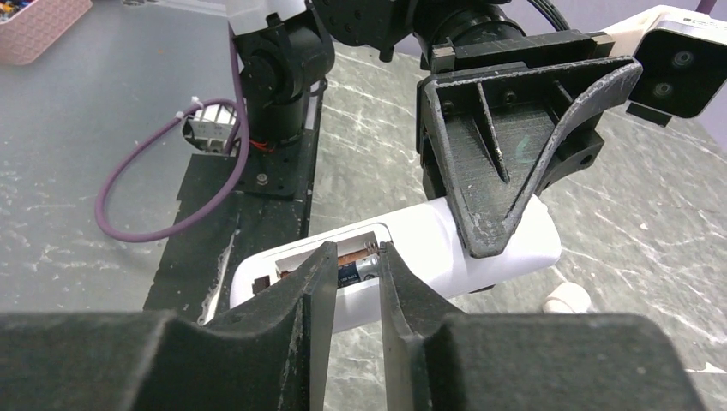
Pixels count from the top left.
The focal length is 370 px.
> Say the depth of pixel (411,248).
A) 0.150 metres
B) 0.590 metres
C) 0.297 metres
A
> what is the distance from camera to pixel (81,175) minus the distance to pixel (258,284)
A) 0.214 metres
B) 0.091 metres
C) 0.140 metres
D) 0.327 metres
A
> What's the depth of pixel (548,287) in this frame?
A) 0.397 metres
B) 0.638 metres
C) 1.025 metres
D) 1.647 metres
A
